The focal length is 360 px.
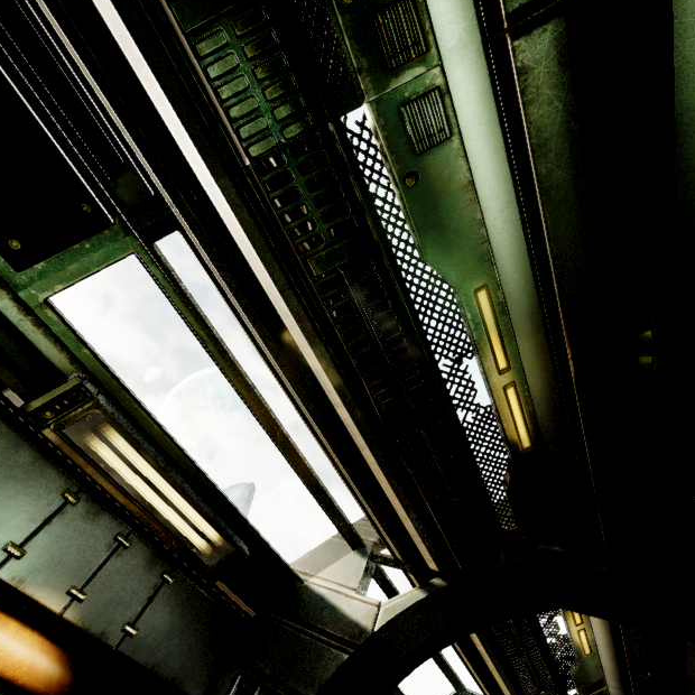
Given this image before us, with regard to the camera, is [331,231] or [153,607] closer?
[331,231]

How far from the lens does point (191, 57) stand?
1438 millimetres

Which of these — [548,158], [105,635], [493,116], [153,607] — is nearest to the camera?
[493,116]

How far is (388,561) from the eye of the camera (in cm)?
359

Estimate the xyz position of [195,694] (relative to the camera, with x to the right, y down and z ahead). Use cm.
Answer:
(-127, 291, 303)

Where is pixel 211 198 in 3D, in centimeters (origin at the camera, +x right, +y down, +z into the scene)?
(-68, -74, 177)

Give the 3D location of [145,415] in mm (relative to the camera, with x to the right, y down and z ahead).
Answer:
(-1441, 481, 2546)

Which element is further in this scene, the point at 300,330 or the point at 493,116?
the point at 300,330

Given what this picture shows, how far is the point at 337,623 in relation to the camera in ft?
10.4

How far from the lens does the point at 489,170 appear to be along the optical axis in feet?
5.90

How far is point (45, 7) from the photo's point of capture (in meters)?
1.50

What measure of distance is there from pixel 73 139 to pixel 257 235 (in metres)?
1.16

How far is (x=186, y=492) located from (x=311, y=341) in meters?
1.66

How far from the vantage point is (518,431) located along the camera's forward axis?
2631 millimetres

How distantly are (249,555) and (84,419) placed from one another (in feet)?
5.83

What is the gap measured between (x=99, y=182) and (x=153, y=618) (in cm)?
317

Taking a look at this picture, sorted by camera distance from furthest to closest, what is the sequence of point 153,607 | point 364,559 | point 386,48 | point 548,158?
point 364,559 → point 153,607 → point 548,158 → point 386,48

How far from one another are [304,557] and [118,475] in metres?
2.17

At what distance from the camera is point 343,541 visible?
3.80m

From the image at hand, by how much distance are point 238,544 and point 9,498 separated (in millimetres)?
1623

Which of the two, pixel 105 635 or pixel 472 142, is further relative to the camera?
pixel 105 635

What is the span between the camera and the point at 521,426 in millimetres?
2619

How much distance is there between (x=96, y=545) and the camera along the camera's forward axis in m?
2.57
